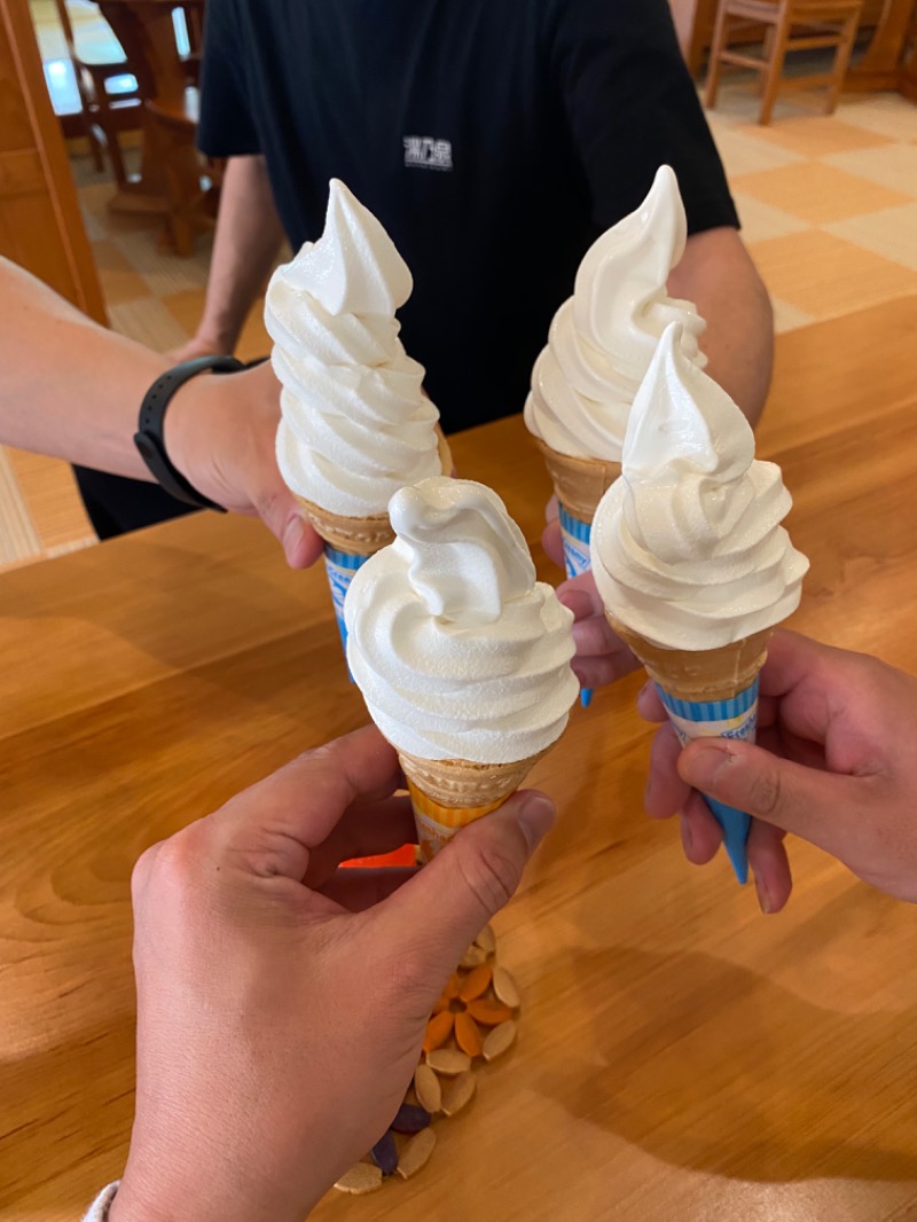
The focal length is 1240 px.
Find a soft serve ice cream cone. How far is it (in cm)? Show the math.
Pixel: (695, 554)
Endpoints: (675, 324), (738, 876)
Apparent span = sqrt((738 - 675)^2 + (876 - 324)^2) = 556 px
Real span: about 18.1 cm
Depth = focal length * real span / apparent span = 1240 * 18.1 / 556 = 40.4 cm
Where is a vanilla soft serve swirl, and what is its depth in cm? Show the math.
Pixel: (347, 368)
Endpoints: (332, 180), (360, 515)
Apparent span = sqrt((360 - 332)^2 + (515 - 180)^2) = 336 px
Real span: about 12.5 cm
Depth = focal length * real span / apparent span = 1240 * 12.5 / 336 = 46.1 cm
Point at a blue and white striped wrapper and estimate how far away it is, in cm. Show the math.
Pixel: (574, 561)
Endpoints: (572, 515), (587, 707)
Apparent span = sqrt((587 - 572)^2 + (707 - 515)^2) = 193 px
Real span: about 8.3 cm
Depth = focal length * real span / apparent span = 1240 * 8.3 / 193 = 53.3 cm
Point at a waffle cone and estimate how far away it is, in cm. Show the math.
Pixel: (699, 665)
Endpoints: (625, 644), (759, 670)
Apparent span = sqrt((759 - 625)^2 + (670 - 644)^2) = 136 px
Real span: about 4.7 cm
Depth = focal length * real span / apparent span = 1240 * 4.7 / 136 = 42.9 cm
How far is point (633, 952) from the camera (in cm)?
44.5
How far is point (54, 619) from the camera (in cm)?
56.0
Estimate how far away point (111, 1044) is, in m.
0.422
